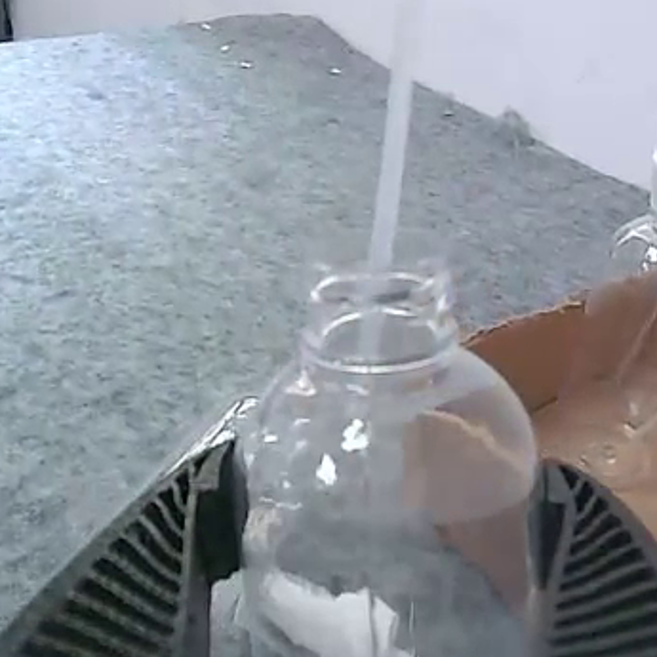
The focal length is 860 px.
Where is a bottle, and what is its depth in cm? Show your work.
Location: (391, 463)
Endpoints: (250, 503), (528, 513)
Span in pixels = √((528 − 250)² + (513 − 503)²) = 278 px
Physical span ≈ 3.8 cm
Distance = focal length × physical span ÷ span in pixels = 860 × 3.8 ÷ 278 = 11.8 cm
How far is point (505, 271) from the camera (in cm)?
43.6
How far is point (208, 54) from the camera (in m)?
0.638
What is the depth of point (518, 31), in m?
0.575
